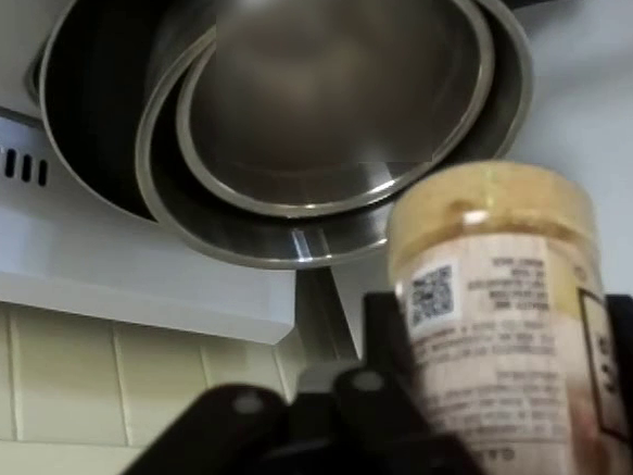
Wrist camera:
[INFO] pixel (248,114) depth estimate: 48.2 centimetres
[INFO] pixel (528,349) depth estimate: 13.5 centimetres
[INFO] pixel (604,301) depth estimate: 15.3 centimetres
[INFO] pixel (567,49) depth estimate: 62.5 centimetres
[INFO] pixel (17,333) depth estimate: 57.7 centimetres
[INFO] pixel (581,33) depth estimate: 61.7 centimetres
